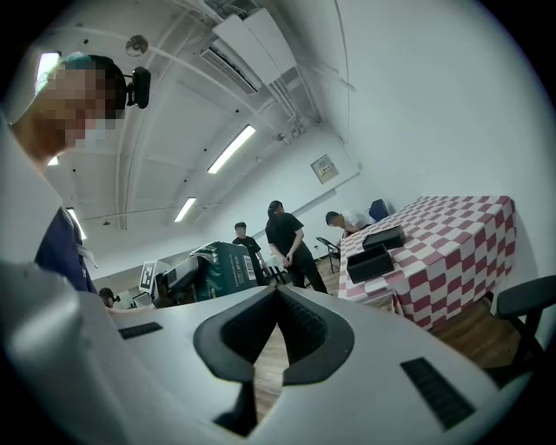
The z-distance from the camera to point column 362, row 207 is 2.65 m.
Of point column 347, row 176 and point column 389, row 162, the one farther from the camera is point column 347, row 176.
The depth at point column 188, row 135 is 1.91 m.
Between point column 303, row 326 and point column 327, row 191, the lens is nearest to point column 303, row 326.
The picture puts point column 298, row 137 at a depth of 2.99 m.
